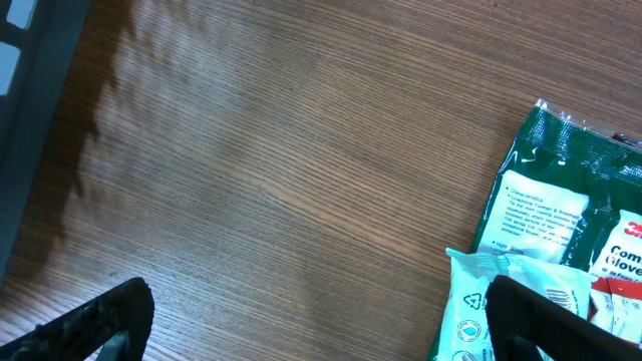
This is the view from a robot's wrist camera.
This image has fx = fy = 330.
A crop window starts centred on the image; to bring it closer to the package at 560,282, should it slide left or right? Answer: right
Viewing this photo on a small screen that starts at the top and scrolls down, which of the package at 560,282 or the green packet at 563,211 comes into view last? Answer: the package
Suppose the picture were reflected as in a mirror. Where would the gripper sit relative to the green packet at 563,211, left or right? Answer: right
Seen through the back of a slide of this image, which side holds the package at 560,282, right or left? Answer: left
